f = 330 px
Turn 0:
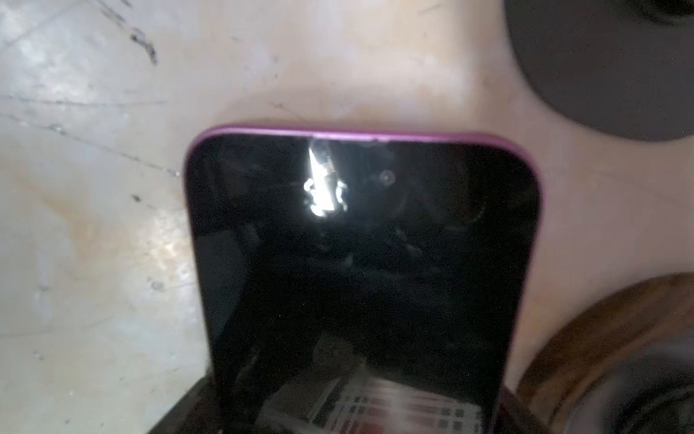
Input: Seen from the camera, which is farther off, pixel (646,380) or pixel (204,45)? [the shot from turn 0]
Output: Pixel (646,380)
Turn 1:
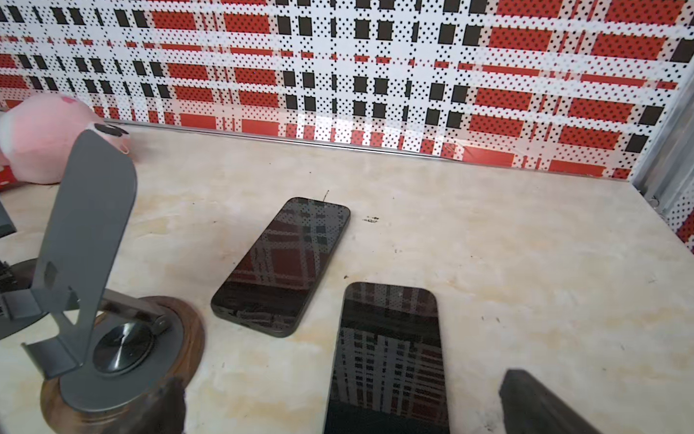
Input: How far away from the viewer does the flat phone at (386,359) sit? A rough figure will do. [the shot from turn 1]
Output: 214 mm
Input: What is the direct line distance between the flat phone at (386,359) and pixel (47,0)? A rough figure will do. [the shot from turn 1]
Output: 680 mm
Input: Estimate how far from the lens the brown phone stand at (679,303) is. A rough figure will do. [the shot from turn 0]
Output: 97 mm
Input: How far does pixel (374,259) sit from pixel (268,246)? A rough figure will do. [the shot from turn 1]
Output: 97 mm
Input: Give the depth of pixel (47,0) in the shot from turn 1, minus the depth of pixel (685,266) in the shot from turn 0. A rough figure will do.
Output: 388 mm
